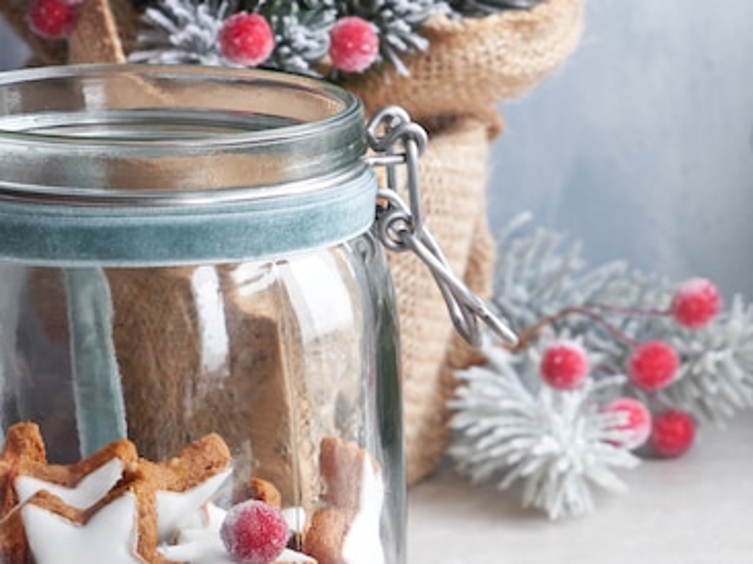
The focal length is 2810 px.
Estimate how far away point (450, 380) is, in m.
0.784
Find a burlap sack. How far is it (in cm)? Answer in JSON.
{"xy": [425, 95], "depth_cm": 72.5}
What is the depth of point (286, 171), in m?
0.572
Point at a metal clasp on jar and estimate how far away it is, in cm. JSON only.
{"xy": [411, 224], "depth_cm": 60.6}
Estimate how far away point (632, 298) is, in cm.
81.9
